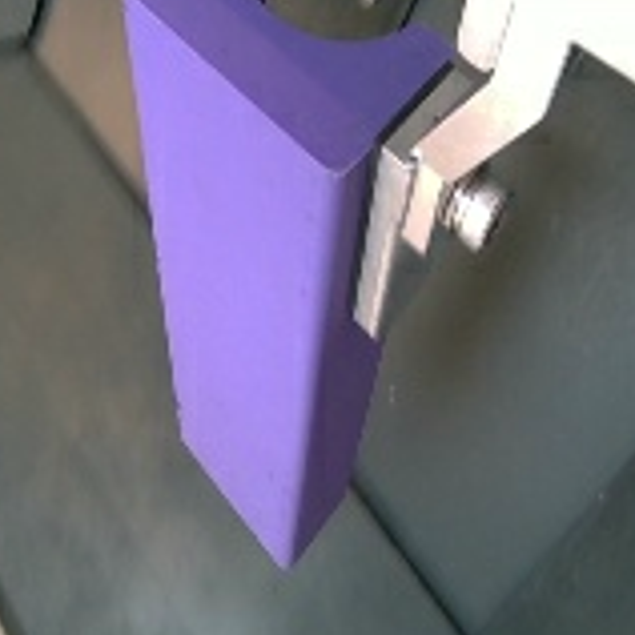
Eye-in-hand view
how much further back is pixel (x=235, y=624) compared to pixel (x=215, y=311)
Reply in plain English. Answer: Around 22.1cm, I think.
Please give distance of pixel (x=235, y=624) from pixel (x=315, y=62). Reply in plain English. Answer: I'd say 32.4cm.
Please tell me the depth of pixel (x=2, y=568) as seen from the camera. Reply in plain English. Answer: 38.6cm or so.
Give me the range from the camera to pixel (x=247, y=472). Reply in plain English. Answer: The camera is 20.2cm from pixel (x=247, y=472).
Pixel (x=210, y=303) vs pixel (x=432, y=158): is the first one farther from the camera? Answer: yes
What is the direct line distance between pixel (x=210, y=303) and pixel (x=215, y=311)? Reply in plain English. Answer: It comes to 0.2cm.
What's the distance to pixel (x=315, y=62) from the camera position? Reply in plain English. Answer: Estimated at 11.3cm.
